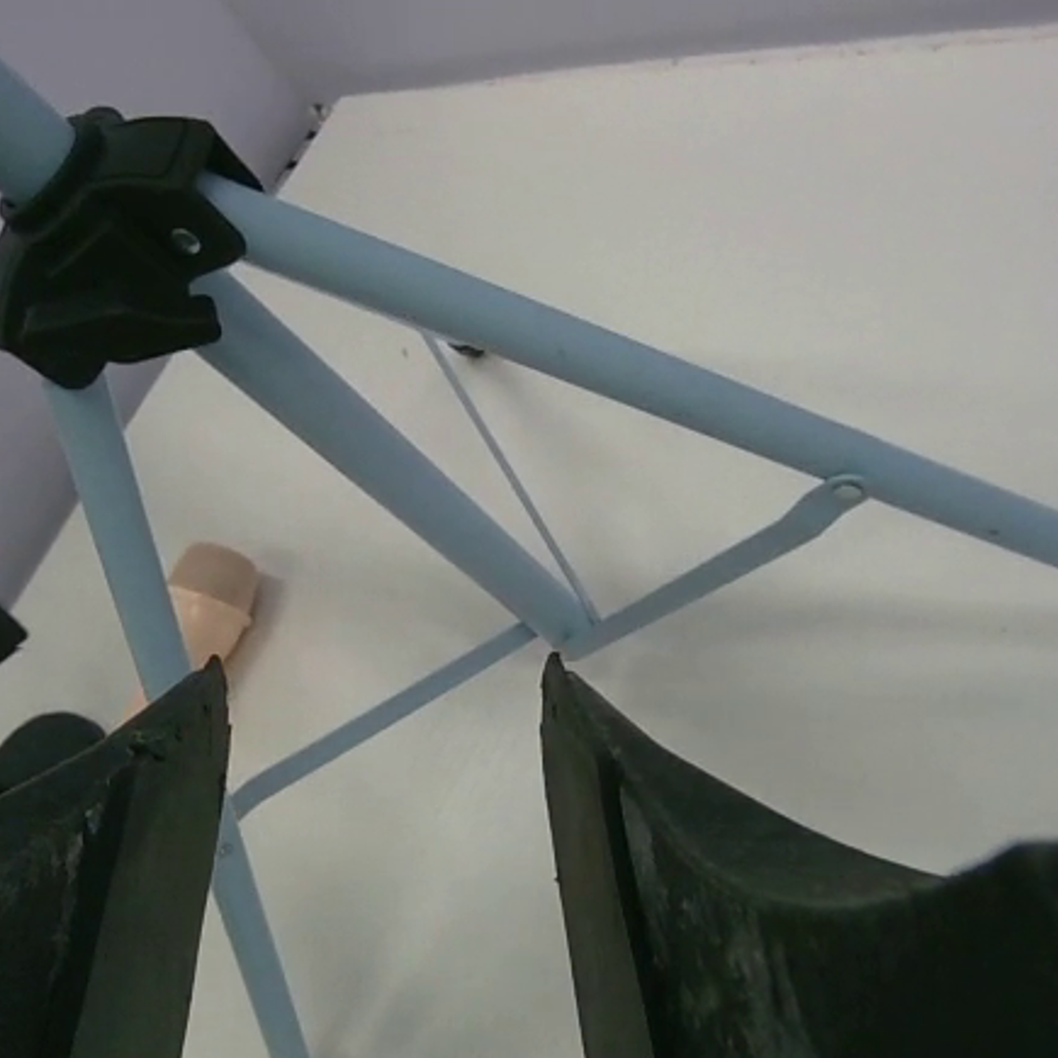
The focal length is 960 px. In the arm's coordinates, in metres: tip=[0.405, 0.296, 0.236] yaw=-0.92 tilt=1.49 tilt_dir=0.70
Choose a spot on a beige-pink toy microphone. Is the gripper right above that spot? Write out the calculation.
Beige-pink toy microphone: at (215, 604)
Spot straight below the gripper: (770, 952)
Offset right in the picture ≈ -0.224 m
Offset up in the picture ≈ 0.188 m
Picture right, in the arm's axes = (cos(yaw), sin(yaw)) = (cos(-0.92), sin(-0.92)) = (0.606, -0.796)
Picture up, in the arm's axes = (-sin(yaw), cos(yaw)) = (0.796, 0.606)
Move = offset right * picture right + offset up * picture up = -0.224 * (0.606, -0.796) + 0.188 * (0.796, 0.606) = (0.014, 0.292) m
New position = tip + move = (0.405, 0.296) + (0.014, 0.292) = (0.419, 0.588) m
Length of the move = sqrt(0.014^2 + 0.292^2) = 0.292 m
Lined up (within 0.02 m)? 0.292 >= 0.02, so no
